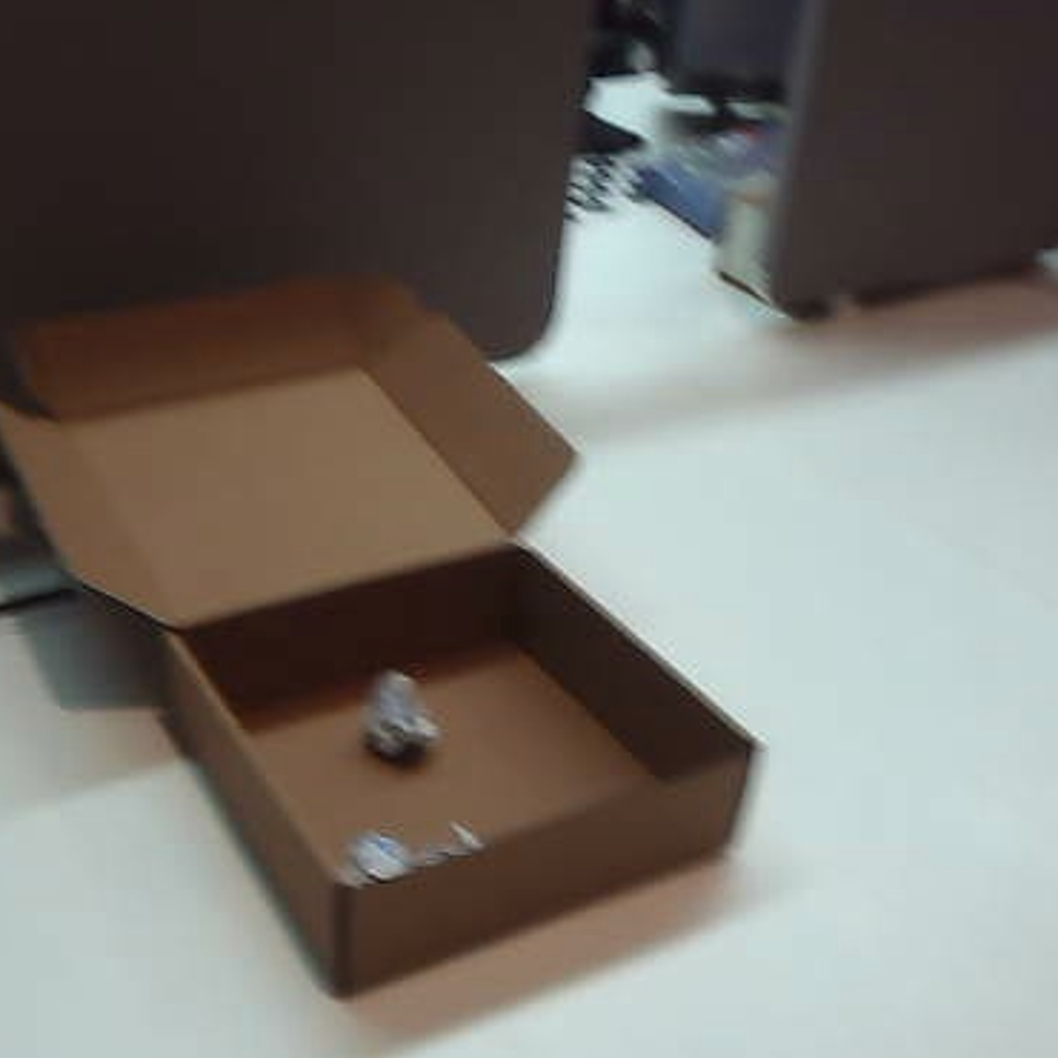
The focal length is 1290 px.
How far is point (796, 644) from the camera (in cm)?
72.6
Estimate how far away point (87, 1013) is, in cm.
51.2
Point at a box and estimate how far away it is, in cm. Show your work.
Position in the image: (287, 467)
Opposite edges: (172, 712), (568, 466)
Size in the image = √((568 - 172)² + (712 - 466)²) = 466 px
Actual size ≈ 25.3 cm
Distance = focal length × actual size / size in the image = 1290 × 25.3 / 466 = 70.0 cm
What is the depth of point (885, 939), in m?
0.556
